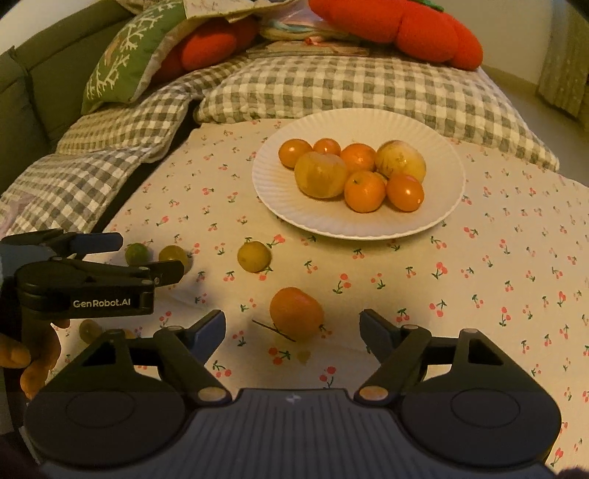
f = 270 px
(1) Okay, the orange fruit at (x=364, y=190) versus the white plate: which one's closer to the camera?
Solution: The orange fruit
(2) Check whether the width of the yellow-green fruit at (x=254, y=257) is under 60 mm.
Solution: Yes
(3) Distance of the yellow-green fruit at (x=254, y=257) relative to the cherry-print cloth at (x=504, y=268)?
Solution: About 236 mm
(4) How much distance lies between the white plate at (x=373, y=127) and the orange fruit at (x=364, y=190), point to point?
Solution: About 131 mm
